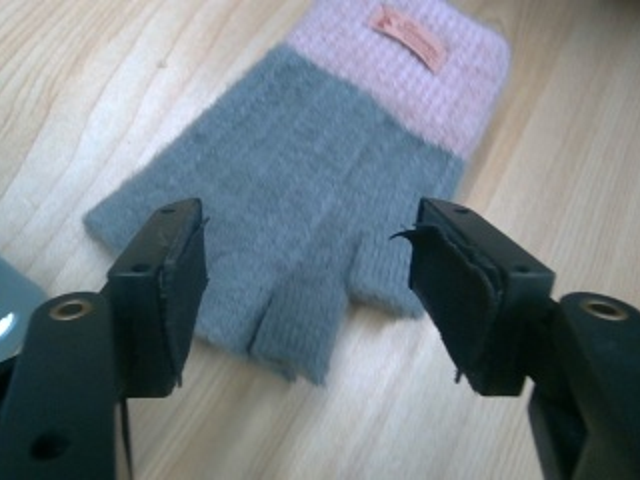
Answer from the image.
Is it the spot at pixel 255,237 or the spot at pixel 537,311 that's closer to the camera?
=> Closer: the spot at pixel 537,311
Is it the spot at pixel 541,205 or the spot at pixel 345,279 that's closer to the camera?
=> Closer: the spot at pixel 345,279
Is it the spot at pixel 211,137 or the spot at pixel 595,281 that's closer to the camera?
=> Closer: the spot at pixel 211,137
